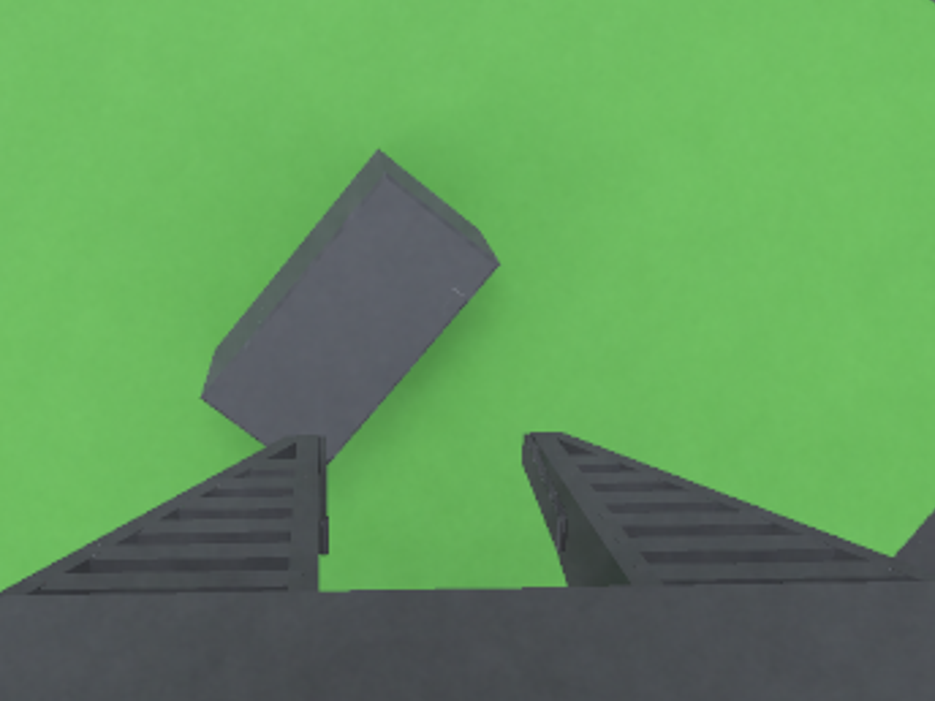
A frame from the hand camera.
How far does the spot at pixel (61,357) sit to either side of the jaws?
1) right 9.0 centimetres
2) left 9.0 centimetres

2)

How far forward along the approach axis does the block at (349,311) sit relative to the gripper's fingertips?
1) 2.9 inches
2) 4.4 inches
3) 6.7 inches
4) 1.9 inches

2)

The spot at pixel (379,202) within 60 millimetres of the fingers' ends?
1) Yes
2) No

2)

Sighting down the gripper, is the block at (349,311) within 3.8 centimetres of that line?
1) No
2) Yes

2)

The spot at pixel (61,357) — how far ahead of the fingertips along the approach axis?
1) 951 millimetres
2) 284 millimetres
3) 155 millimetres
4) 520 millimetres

3)

